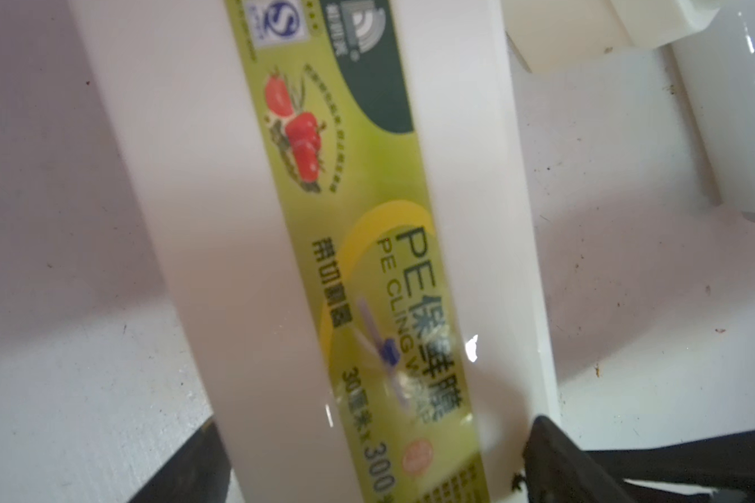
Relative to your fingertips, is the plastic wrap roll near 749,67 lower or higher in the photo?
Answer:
Higher
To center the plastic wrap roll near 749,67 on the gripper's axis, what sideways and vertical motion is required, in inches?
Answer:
Right 8.1 in and up 2.6 in
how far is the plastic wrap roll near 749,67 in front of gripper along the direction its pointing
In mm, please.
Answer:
155 mm
